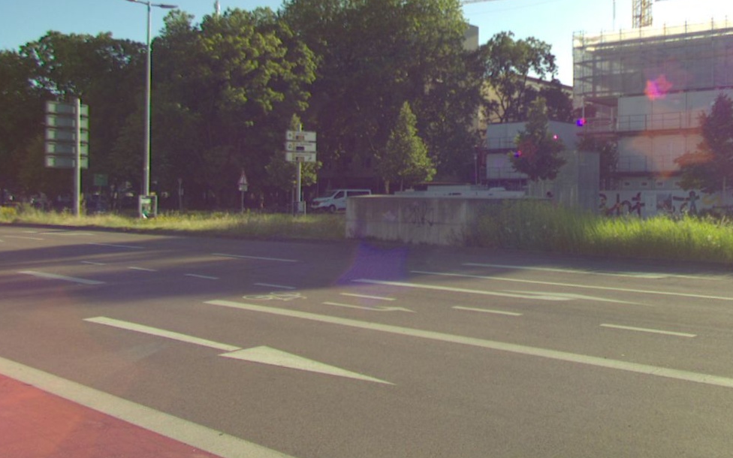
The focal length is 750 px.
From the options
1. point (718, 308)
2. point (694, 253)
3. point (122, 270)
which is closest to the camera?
point (718, 308)

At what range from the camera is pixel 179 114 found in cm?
5953

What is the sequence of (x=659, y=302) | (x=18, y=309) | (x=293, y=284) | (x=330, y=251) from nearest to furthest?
(x=659, y=302) < (x=18, y=309) < (x=293, y=284) < (x=330, y=251)

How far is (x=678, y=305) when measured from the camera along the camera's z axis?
8674 mm

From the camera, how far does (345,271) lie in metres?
13.7

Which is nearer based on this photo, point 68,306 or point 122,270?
point 68,306

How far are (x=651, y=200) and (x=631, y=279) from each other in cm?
4110

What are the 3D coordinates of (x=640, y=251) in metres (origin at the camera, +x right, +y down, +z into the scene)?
(5.02, 0.41, 13.37)

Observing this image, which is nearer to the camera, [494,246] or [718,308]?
[718,308]

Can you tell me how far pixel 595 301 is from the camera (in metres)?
9.07

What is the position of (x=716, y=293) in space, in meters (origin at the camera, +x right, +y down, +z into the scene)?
(4.62, 0.84, 9.56)

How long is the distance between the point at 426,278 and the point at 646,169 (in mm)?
43137

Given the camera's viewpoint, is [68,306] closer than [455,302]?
No

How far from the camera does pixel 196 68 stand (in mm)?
65721

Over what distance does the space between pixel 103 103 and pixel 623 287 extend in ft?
260

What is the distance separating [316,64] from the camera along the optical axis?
6968cm

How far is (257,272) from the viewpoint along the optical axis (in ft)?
45.0

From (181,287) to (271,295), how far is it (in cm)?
202

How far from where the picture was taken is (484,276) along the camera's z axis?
1218 centimetres

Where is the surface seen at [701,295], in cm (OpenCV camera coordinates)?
(442, 85, 959)

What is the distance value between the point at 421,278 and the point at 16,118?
264 ft

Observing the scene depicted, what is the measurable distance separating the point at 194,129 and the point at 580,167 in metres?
32.0

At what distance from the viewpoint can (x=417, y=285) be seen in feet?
37.1
